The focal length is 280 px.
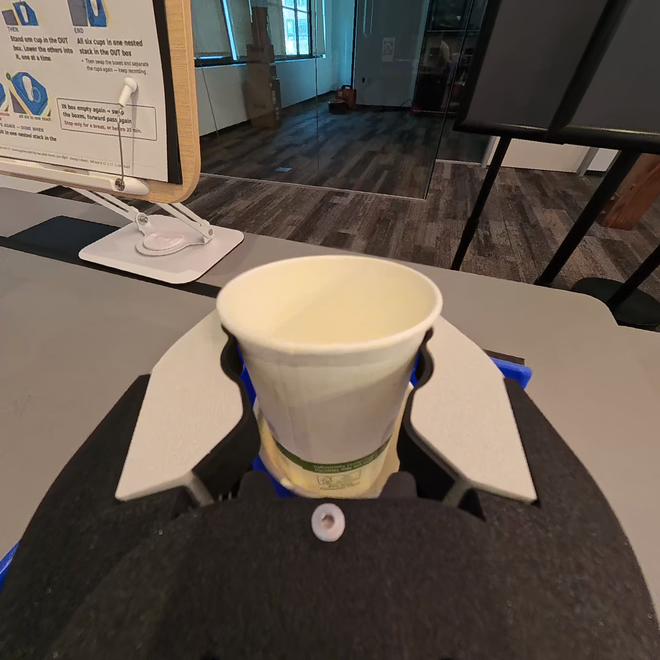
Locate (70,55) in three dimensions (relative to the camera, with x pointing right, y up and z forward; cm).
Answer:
(-25.1, 26.5, 26.7)

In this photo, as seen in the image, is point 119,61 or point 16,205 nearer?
point 119,61

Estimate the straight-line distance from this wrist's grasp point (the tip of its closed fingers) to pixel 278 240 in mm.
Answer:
387

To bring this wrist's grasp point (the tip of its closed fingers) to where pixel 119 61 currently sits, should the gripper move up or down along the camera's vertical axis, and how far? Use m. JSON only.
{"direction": "up", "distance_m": 0.239}

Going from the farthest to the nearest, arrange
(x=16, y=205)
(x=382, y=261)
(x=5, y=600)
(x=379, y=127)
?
(x=379, y=127)
(x=16, y=205)
(x=382, y=261)
(x=5, y=600)

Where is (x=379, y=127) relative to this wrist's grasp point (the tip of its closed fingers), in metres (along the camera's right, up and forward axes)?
(0.830, 3.404, 4.514)

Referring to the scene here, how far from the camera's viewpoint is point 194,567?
0.141 feet

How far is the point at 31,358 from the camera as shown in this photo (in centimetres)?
30.5

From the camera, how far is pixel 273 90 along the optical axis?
169.73 inches

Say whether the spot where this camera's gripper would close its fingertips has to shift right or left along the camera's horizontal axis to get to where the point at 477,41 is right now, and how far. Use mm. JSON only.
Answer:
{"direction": "right", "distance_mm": 311}

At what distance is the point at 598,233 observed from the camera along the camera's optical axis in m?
2.033

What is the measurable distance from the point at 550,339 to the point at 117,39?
53.8cm

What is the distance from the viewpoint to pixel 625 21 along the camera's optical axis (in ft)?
1.159

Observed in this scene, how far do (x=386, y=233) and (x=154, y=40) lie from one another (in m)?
1.930

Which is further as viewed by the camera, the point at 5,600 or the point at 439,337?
the point at 439,337

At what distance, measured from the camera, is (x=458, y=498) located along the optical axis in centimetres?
6.1

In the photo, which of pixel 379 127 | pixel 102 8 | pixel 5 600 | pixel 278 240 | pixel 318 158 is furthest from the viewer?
pixel 379 127

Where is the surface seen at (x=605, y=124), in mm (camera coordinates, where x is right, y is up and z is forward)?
(405, 303, 408)

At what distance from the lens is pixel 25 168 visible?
0.312m

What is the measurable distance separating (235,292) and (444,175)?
3.471 metres

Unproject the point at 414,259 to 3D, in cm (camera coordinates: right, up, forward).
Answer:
(54.0, 45.6, 178.0)

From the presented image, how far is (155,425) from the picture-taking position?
69 millimetres

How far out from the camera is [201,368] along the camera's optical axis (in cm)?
8.7

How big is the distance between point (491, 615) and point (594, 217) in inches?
27.13

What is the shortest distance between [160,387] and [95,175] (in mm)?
339

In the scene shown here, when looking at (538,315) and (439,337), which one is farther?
(538,315)

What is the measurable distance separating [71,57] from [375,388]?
424mm
